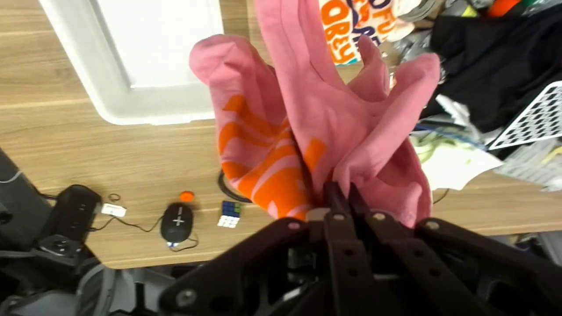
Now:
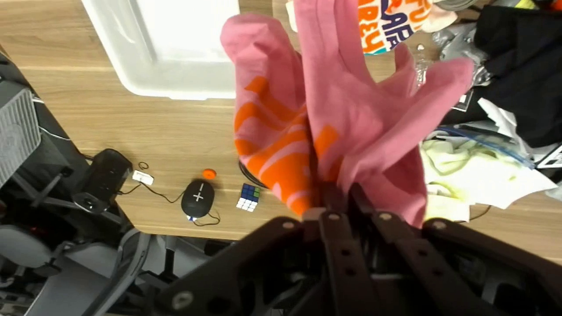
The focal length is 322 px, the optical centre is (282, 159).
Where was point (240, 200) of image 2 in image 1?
[222, 218]
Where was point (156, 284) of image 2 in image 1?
out of view
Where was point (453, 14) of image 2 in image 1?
[411, 25]
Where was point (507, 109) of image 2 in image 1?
[461, 102]
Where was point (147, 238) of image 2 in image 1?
[112, 276]
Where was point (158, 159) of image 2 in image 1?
[131, 188]
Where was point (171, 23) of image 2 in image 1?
[144, 48]
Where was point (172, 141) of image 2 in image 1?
[146, 168]
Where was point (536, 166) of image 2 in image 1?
[488, 148]
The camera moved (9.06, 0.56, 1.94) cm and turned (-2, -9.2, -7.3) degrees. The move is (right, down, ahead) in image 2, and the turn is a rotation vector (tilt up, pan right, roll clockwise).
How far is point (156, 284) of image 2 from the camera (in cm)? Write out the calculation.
Same point in image 1: out of view, so can't triangulate
Depth: about 178.6 cm
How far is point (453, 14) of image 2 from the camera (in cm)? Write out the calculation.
Same point in image 1: (411, 25)
Lens distortion: small
With the camera's turn undone = (411, 25) rotated by (2, 9.2, 7.3) degrees = (497, 22)
Disparity in x = 497 - 453 = 44 px
Pixels from centre = 497 - 282 = 215 px
Depth = (focal length * move right - pixels from centre * move ahead) / disparity = (322 * 9.06 - 215 * 1.94) / 44 = (2917.32 - 417.1) / 44 = 2500.22 / 44 = 56.8 cm
